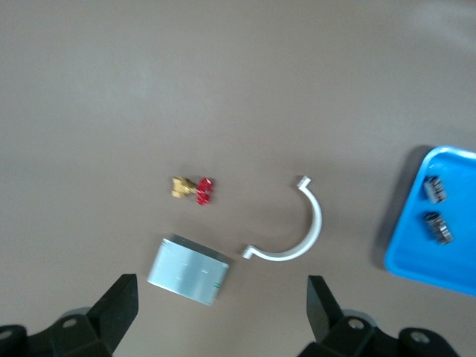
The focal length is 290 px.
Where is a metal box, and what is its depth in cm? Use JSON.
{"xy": [189, 269], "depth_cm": 55.4}
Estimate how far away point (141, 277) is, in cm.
60.0
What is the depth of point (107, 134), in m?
0.55
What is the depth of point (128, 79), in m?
0.53
